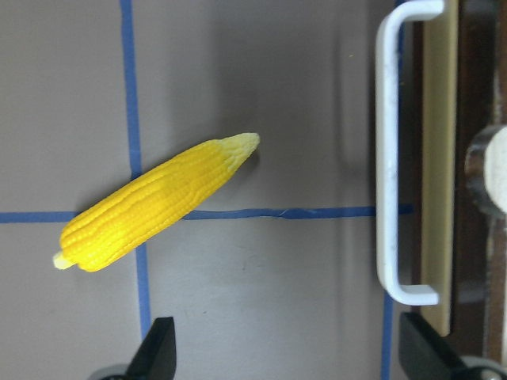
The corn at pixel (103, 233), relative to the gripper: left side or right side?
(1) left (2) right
1
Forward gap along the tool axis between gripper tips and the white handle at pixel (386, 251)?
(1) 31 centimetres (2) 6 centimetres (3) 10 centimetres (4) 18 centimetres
2
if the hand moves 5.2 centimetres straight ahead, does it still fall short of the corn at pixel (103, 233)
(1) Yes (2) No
1
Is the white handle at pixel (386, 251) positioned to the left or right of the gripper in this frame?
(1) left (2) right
2
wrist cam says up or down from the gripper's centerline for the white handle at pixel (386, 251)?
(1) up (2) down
1
